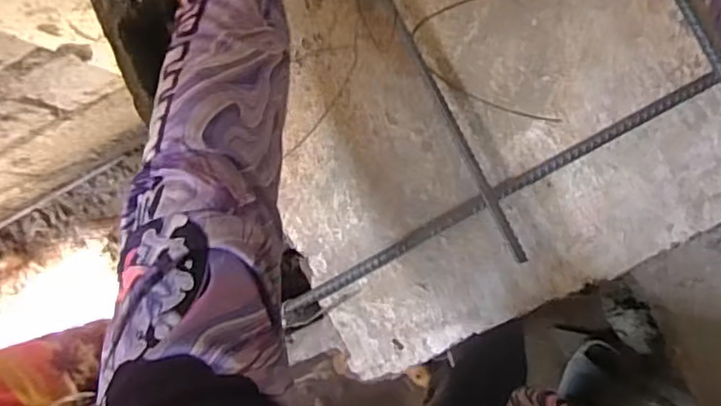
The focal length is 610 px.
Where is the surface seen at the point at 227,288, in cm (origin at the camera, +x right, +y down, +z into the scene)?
(-6.8, 4.4, 31.9)

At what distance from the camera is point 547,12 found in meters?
0.506

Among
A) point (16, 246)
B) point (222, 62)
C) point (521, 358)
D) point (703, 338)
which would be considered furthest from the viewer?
point (16, 246)

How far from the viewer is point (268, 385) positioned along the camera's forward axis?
30.3 cm

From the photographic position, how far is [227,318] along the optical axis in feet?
1.011

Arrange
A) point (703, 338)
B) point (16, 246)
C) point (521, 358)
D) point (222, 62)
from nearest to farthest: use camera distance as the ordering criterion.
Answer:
point (222, 62)
point (703, 338)
point (521, 358)
point (16, 246)

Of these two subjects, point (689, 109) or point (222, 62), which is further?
point (689, 109)

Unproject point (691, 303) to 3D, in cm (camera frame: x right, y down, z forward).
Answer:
(27.0, 8.2, 48.6)

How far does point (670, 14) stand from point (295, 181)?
34.6 cm

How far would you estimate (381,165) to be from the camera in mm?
535

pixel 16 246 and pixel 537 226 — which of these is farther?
pixel 16 246

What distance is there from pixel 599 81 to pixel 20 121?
978mm

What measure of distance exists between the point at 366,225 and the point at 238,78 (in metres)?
0.190

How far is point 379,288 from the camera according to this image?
539mm

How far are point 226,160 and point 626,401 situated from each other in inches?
44.76

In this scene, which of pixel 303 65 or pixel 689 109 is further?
pixel 303 65

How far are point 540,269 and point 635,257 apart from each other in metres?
0.077

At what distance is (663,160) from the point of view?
1.595ft

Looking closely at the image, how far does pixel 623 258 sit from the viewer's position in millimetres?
493

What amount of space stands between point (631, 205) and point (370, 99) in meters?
0.237

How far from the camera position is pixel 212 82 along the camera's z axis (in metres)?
0.385

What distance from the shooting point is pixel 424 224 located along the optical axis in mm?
525

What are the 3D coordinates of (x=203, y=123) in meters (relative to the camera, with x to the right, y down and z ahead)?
(-0.092, -0.047, 0.367)
